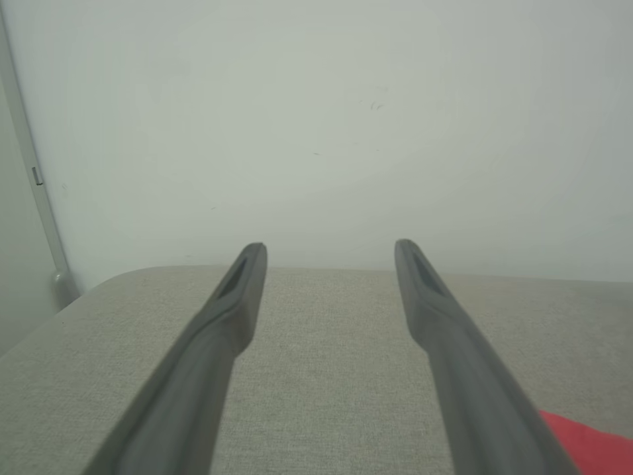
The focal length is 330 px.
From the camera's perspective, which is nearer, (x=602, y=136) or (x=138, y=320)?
(x=138, y=320)

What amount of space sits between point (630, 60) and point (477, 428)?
0.786 meters

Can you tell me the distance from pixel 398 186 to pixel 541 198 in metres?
0.297

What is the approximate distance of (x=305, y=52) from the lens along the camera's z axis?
1.816 ft

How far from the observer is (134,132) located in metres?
0.631

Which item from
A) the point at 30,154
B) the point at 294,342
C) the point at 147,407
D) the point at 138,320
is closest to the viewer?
the point at 147,407

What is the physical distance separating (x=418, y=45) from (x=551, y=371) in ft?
1.715

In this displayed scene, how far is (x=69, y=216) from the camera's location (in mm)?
714

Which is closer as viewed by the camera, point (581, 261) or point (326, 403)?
point (326, 403)

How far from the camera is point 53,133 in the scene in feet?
2.110

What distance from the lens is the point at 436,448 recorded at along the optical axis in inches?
9.33

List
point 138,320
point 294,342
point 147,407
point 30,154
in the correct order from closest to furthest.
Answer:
point 147,407 < point 294,342 < point 138,320 < point 30,154

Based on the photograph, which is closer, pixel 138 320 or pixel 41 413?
pixel 41 413

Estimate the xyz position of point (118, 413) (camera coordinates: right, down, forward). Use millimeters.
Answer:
(-162, 144, 279)

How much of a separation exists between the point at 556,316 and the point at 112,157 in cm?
78.9

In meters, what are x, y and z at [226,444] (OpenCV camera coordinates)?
(-0.066, 0.154, 0.249)

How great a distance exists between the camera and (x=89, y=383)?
0.310 metres

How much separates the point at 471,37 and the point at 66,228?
88.4 cm

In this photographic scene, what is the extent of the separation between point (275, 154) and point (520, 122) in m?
0.465

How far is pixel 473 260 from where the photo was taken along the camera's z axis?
0.673m

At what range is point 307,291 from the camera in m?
0.449

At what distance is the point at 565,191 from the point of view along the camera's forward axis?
0.605m

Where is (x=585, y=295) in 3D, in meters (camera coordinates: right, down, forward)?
(0.391, 0.086, 0.433)
